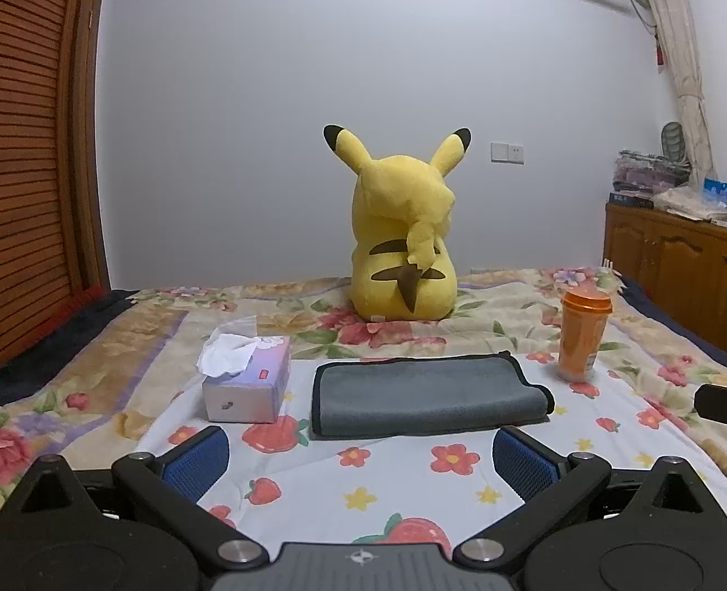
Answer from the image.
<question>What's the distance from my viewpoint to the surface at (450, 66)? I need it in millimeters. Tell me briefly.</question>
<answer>The surface at (450, 66) sits about 1659 mm away.</answer>
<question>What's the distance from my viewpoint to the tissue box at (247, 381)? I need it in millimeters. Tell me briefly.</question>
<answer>The tissue box at (247, 381) sits about 469 mm away.</answer>
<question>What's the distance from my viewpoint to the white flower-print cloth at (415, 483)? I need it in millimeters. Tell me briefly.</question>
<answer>The white flower-print cloth at (415, 483) sits about 372 mm away.</answer>
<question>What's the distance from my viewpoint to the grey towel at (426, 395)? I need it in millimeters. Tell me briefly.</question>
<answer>The grey towel at (426, 395) sits about 518 mm away.</answer>
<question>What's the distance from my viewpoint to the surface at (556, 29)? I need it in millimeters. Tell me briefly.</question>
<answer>The surface at (556, 29) sits about 1602 mm away.</answer>
